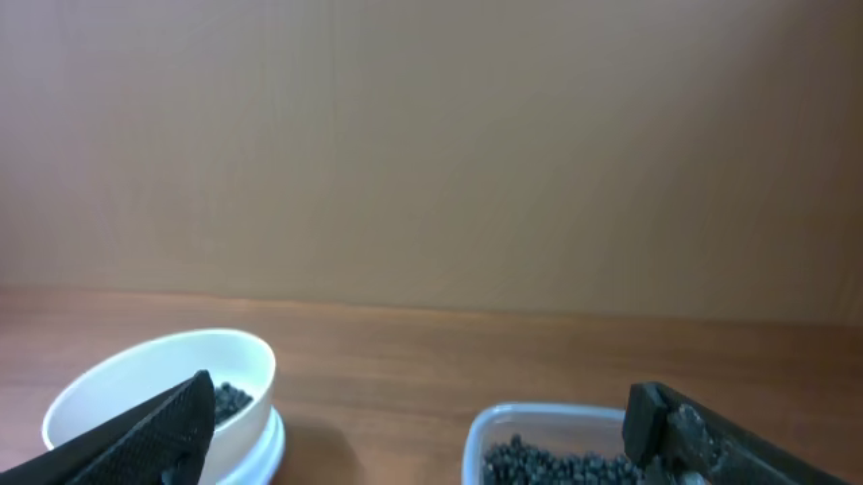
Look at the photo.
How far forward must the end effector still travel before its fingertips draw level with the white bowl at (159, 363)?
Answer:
roughly 0.259m
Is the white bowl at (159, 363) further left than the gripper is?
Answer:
yes
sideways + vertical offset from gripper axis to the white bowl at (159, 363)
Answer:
left: 0.260m, then down: 0.209m
